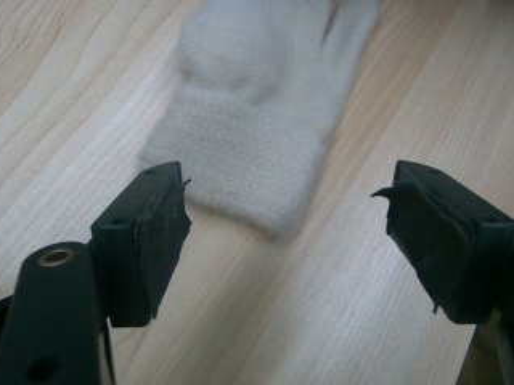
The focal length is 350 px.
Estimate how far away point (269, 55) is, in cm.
16.7
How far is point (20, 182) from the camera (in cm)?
15.5
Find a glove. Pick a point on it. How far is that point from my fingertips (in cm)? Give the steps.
Where the fingertips would meet: pixel (280, 177), depth ≈ 10.8 cm
Glove: pixel (262, 121), depth ≈ 16.3 cm
Forward = object depth − fingertip depth = 16.3 − 10.8 = 5.5 cm
Right of the fingertips ≈ -0.6 cm
Down from the fingertips ≈ -2.9 cm
Straight-line distance = √(forward² + right² + down²) = √(5.5² + (-0.6)² + (-2.9)²) = 6.2 cm
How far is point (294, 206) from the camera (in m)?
0.165
